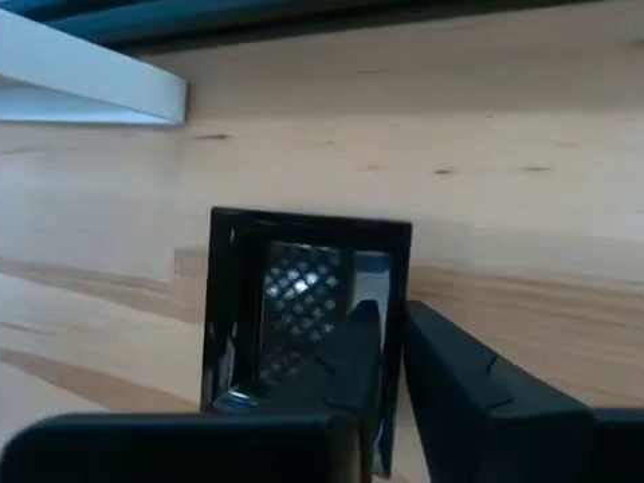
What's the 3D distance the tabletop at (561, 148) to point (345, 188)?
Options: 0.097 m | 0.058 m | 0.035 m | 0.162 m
0.058 m
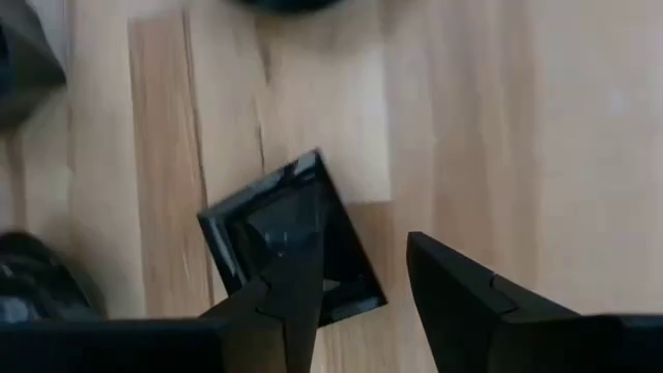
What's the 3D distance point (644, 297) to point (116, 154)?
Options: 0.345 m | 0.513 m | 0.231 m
0.231 m
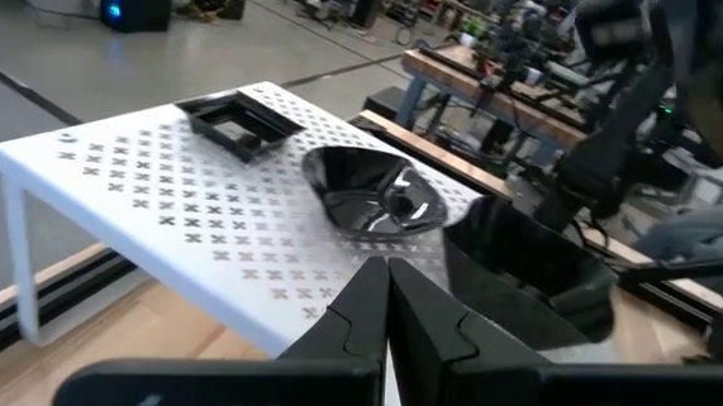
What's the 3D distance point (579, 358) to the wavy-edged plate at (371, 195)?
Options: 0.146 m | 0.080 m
0.146 m
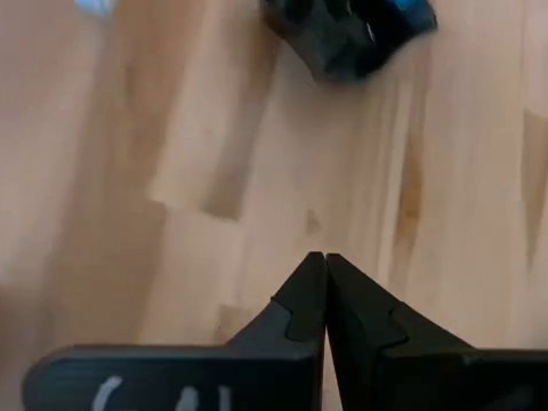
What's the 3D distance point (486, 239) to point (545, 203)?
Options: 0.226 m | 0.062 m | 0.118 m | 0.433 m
0.062 m
